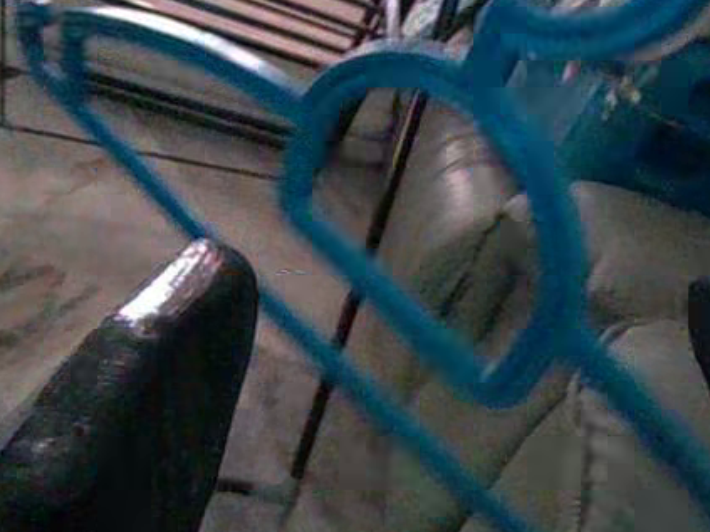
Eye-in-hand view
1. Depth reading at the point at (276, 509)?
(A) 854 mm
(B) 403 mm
A
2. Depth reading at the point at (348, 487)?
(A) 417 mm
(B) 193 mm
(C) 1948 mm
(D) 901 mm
D
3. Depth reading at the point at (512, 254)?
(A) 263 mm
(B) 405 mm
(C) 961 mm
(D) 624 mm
D
